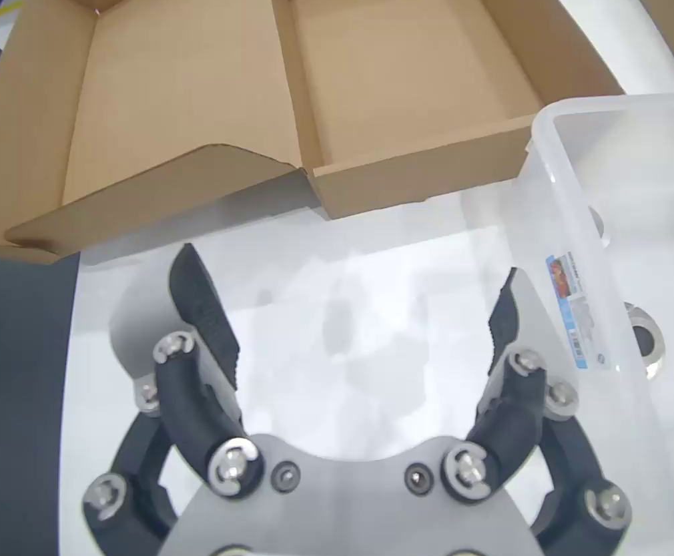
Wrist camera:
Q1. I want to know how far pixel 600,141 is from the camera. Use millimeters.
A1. Looks like 171 millimeters.

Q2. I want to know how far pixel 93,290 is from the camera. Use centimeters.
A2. Close to 26.5 centimeters.

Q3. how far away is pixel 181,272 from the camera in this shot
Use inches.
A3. Depth: 3.8 inches.

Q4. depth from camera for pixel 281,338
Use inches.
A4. Maybe 9.2 inches.

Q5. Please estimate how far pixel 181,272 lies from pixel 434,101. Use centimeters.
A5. Roughly 27.2 centimeters in a straight line.

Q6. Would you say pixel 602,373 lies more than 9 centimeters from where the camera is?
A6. Yes

